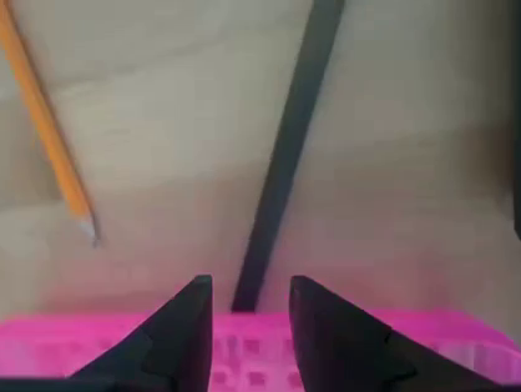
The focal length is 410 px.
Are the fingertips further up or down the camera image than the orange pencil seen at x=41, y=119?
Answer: Down
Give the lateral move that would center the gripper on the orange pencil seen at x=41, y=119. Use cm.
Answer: Left: 8.1 cm
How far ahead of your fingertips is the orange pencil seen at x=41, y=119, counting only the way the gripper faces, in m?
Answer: 0.075 m
